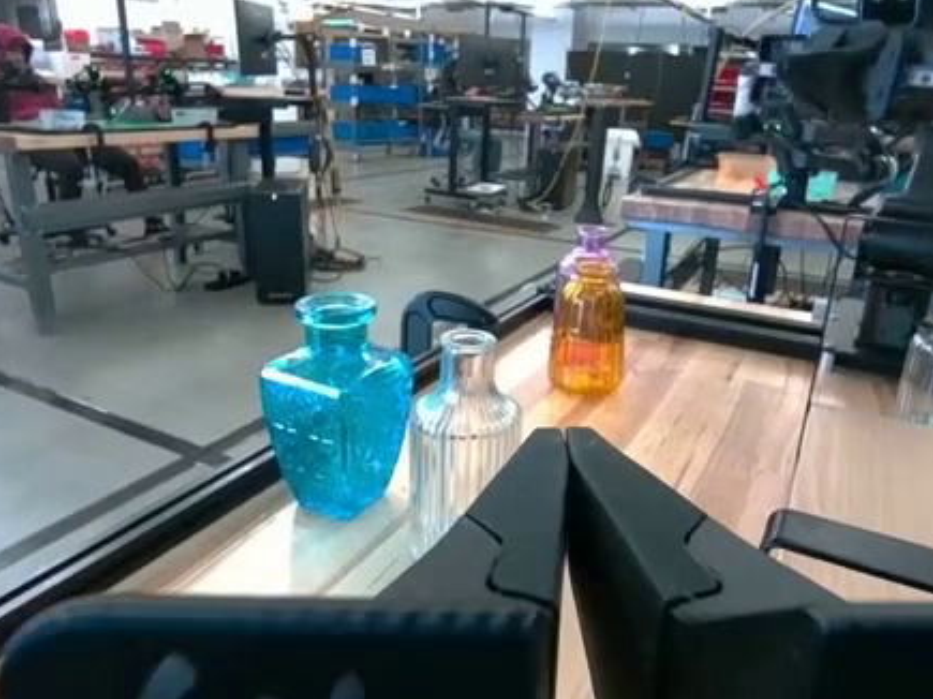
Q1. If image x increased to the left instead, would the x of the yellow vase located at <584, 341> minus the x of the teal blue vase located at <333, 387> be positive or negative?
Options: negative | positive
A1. negative

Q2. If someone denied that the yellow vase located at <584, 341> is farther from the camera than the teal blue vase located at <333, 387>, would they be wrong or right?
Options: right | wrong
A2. wrong

